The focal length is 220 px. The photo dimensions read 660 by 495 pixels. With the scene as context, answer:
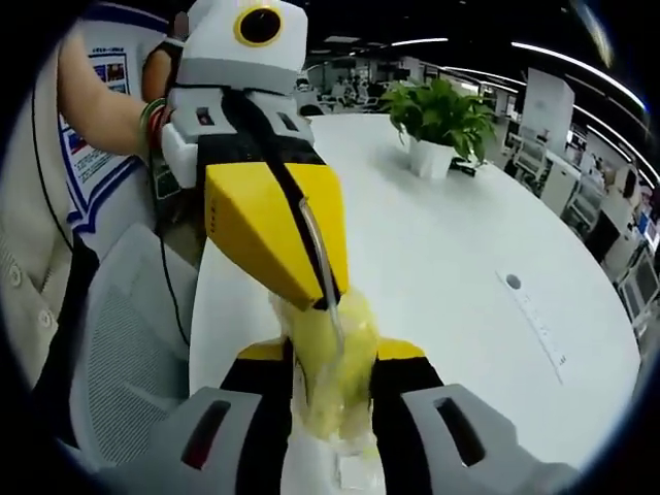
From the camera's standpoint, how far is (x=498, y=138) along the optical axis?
3.215 meters

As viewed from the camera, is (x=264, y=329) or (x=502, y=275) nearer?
(x=264, y=329)

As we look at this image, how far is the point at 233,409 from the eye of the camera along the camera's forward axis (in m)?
0.047

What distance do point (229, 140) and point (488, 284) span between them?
44.2 cm

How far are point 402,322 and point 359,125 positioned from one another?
1267 mm

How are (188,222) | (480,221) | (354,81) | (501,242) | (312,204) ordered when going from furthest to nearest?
(354,81), (188,222), (480,221), (501,242), (312,204)

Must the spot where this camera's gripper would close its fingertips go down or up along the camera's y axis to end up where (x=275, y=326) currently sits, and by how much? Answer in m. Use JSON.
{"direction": "down", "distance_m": 0.066}

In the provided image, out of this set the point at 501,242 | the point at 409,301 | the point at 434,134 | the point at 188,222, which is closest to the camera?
the point at 409,301

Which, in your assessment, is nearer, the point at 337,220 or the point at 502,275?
the point at 337,220

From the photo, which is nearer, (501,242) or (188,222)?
(501,242)

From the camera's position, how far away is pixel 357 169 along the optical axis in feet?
2.236

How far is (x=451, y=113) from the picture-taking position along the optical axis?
1.476ft

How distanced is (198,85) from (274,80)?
0.047 metres

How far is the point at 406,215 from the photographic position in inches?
19.34

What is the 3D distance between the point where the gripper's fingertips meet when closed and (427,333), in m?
0.212

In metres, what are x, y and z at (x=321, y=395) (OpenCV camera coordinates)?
(-0.004, 0.059, 0.070)

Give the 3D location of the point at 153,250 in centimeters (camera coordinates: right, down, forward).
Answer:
(-30.4, 1.1, 27.9)

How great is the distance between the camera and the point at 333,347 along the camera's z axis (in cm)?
6.8

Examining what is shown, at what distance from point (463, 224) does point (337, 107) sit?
552.7 cm

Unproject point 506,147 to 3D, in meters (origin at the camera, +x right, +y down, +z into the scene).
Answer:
(3.658, -2.000, 3.104)

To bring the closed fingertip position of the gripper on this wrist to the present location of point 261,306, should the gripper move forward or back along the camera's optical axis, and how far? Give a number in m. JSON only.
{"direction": "forward", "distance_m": 0.194}

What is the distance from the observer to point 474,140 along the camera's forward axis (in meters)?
0.488

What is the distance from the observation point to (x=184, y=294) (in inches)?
12.62

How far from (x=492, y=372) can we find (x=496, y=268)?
0.226 metres

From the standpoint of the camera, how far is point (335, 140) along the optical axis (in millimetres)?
944

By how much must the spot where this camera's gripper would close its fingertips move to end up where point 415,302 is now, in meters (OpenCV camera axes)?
(0.122, 0.038, 0.192)

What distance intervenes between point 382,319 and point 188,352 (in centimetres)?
32.0
